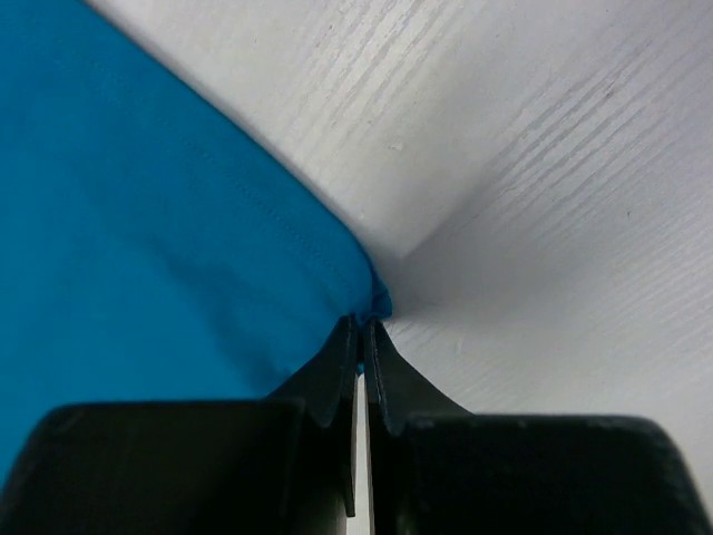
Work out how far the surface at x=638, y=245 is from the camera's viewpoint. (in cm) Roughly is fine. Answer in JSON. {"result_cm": 13}
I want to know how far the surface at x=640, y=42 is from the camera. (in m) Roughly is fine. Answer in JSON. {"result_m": 0.11}
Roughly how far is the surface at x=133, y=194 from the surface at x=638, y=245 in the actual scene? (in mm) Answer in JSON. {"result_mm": 164}
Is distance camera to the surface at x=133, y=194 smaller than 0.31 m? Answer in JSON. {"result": true}
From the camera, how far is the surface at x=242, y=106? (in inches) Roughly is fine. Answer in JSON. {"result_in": 5}
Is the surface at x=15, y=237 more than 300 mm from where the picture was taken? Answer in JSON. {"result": false}
